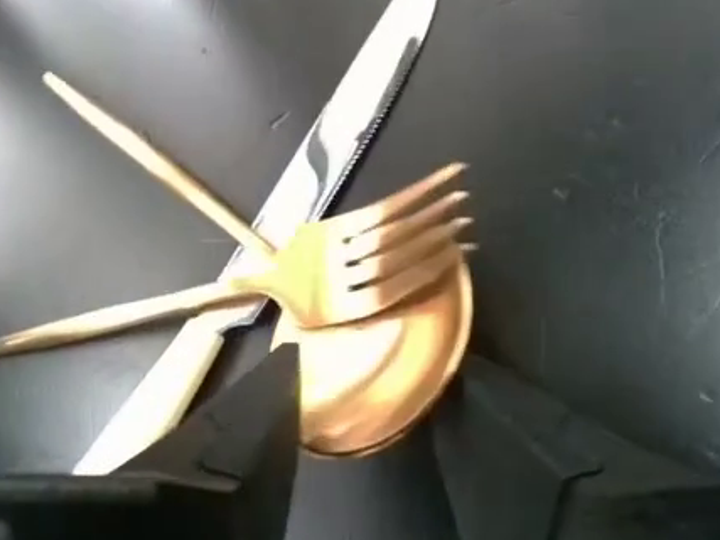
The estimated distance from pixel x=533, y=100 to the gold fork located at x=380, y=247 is 0.049 m.
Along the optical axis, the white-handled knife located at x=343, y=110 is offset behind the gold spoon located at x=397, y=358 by 0.046 m.
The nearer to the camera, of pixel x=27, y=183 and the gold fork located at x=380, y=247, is the gold fork located at x=380, y=247.
